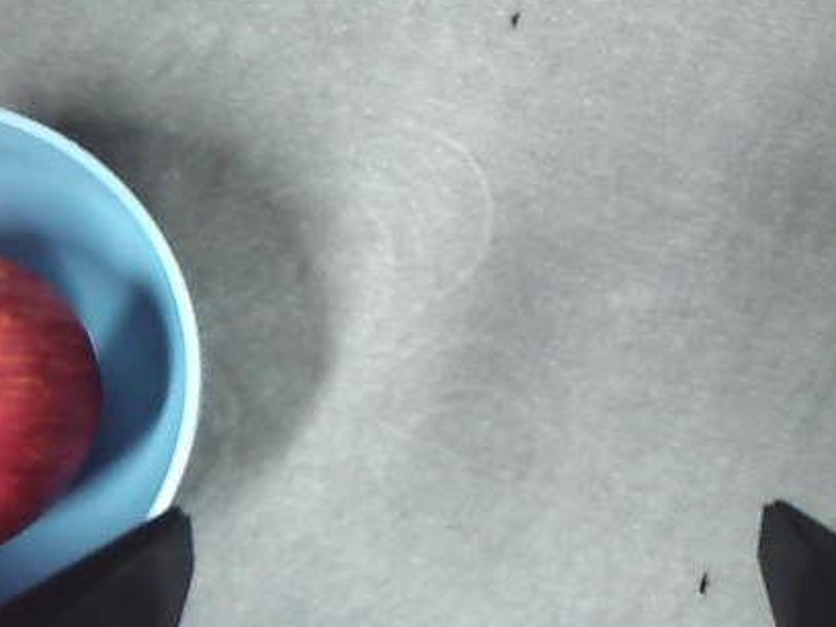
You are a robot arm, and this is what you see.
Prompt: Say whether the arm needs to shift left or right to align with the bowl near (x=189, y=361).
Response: left

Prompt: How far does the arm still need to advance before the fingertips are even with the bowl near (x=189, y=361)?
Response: around 7.1 cm

